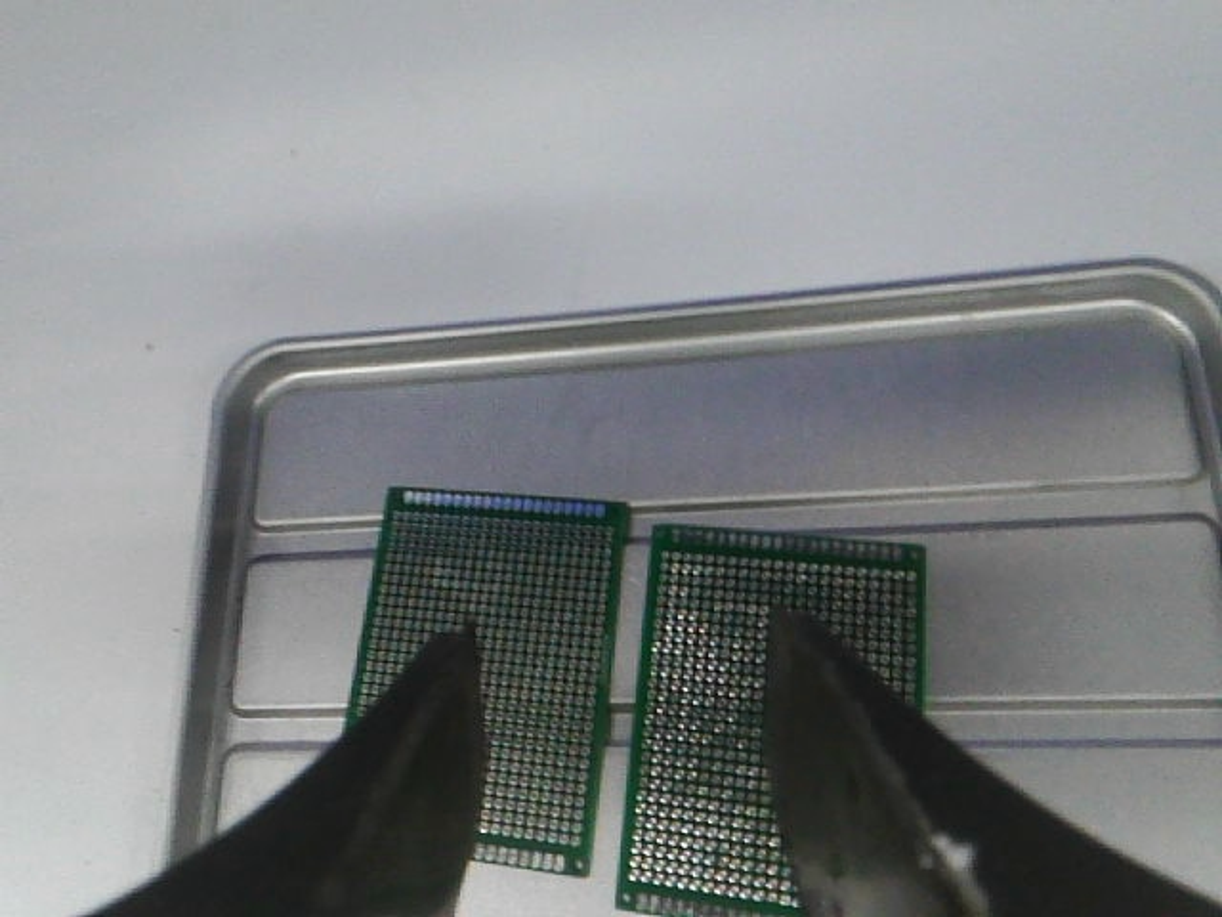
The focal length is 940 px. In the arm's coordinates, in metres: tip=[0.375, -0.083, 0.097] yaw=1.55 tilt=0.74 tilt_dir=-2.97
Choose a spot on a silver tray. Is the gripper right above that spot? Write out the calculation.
Silver tray: pixel (1020, 425)
Spot straight below the gripper: (703, 734)
Error right in the picture: about 0.074 m
Error up in the picture: about 0.064 m
Picture right, in the arm's axes = (cos(yaw), sin(yaw)) = (cos(1.55), sin(1.55)) = (0.021, 1.000)
Picture up, in the arm's axes = (-sin(yaw), cos(yaw)) = (-1.000, 0.021)
Move = error right * picture right + error up * picture up = 0.074 * (0.021, 1.000) + 0.064 * (-1.000, 0.021) = (-0.062, 0.075) m
New position = tip + move = (0.375, -0.083) + (-0.062, 0.075) = (0.313, -0.008) m
Distance to move = sqrt((-0.062)^2 + 0.075^2) = 0.097 m
Lined up (within 0.02 m)? 0.097 >= 0.02, so no
